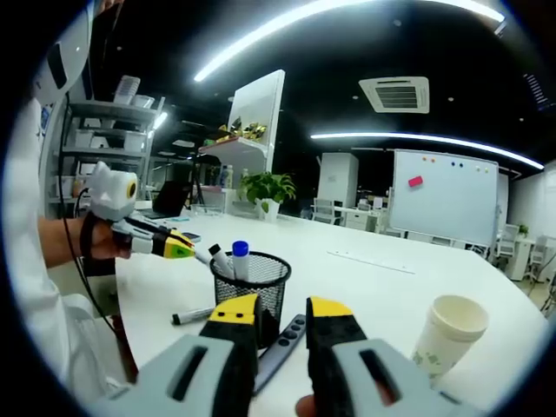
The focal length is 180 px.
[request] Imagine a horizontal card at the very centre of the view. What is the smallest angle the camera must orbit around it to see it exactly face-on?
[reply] 85°.
